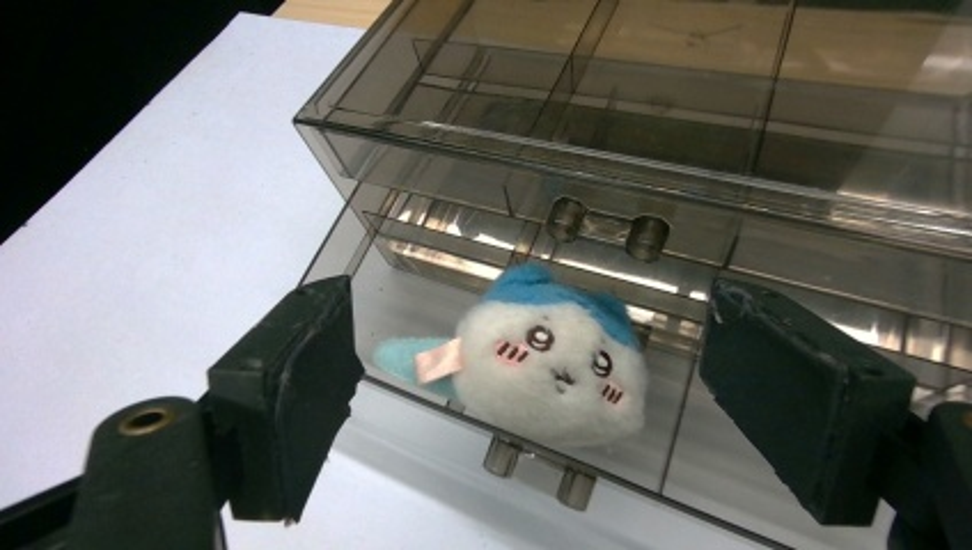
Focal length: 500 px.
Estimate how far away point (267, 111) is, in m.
0.361
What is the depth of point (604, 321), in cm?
15.9
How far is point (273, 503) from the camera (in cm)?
6.7
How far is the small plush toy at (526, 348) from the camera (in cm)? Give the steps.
Real size ≈ 4.9 cm
Edges: (493, 422), (557, 282)
Apparent size = √((557 - 493)² + (422 - 282)²) = 154 px
Distance from the camera = focal length · real size / apparent size = 500 · 4.9 / 154 = 15.9 cm
